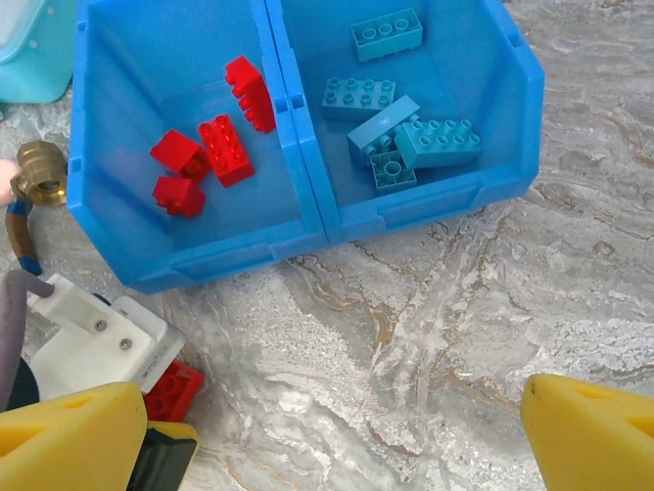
[request] which direction does the blue bin @ (475, 71) need to be dragged to reach the red lego @ (230, 161), right or left?
[reply] Left
[request] quick one: does the brass fitting have to move left or right to line up with the gripper?
[reply] Right
[request] If the light blue lego @ (391, 33) stays put, which way does the brass fitting go to reach it, right or left?
[reply] Right
[request] Relative to the photo, should the light blue lego @ (391, 33) be pushed down or up so it arrives at the red lego @ (230, 161)?
[reply] Down
[request] In the image, which vertical direction moves the gripper toward the blue bin @ (475, 71)?
[reply] Up
[request] Which way does the blue bin @ (475, 71) have to go in the picture to reach the brass fitting? Up or down?
[reply] Down
[request] Would a 30 centimeters advance along the gripper axis leave the fingertips short of the level of the light blue lego @ (391, 33)? Return a boolean.
[reply] True
